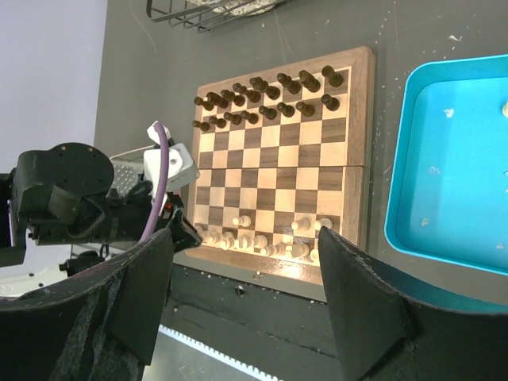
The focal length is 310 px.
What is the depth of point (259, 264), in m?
0.43
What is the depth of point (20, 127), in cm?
70.5
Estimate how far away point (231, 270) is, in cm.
48.9
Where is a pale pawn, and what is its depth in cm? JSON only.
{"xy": [302, 224], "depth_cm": 38.5}
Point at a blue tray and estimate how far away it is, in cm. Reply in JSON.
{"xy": [447, 214], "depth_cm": 32.0}
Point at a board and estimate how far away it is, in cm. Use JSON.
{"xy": [279, 171], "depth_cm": 41.9}
